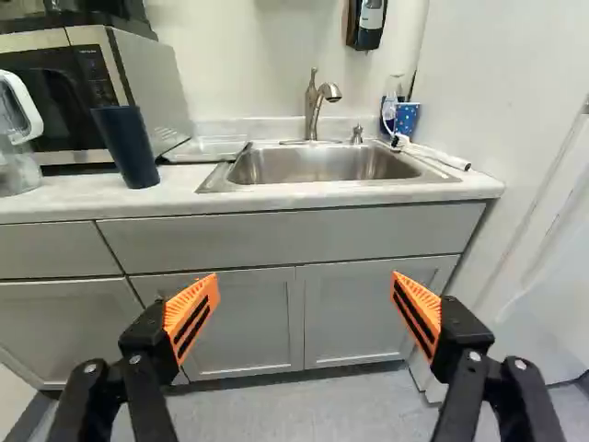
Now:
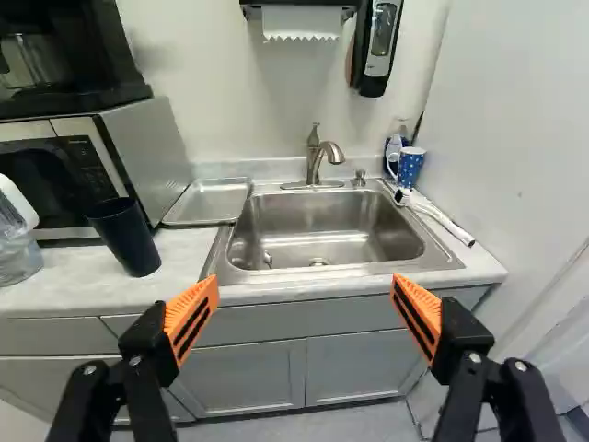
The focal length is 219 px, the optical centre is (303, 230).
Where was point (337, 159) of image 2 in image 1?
[334, 95]
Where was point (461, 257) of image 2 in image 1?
[457, 176]
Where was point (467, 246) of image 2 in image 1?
[464, 170]
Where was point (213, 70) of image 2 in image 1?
[216, 26]
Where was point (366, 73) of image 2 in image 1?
[361, 25]
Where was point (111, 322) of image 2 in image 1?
[107, 231]
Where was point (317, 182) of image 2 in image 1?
[316, 138]
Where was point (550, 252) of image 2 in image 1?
[543, 146]
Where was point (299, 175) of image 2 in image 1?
[298, 134]
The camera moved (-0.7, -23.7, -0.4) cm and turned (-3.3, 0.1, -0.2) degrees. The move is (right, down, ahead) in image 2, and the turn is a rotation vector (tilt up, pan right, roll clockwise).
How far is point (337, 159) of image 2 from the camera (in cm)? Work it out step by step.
Same point in image 1: (334, 95)
Lens distortion: small
Corrected for the turn = (334, 95) rotated by (3.3, -0.1, 0.2) degrees = (335, 77)
Disparity in y = 77 - 159 = -82 px
Pixels from centre = 77 - 230 = -153 px
Depth = (focal length · move down - pixels from centre · move ahead) / disparity = (219 · (-23.7) - (-153) · (-0.4)) / (-82) = (-5190.3 - 61.2) / (-82) = -5251.5 / (-82) = 64.0 cm
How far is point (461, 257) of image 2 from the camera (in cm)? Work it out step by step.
Same point in image 1: (457, 176)
Lens distortion: small
Corrected for the turn = (457, 176) rotated by (3.3, -0.1, 0.2) degrees = (459, 163)
Disparity in y = 163 - 257 = -94 px
Pixels from centre = 163 - 230 = -67 px
Depth = (focal length · move down - pixels from centre · move ahead) / disparity = (219 · (-23.7) - (-67) · (-0.4)) / (-94) = (-5190.3 - 26.8) / (-94) = -5217.1 / (-94) = 55.5 cm
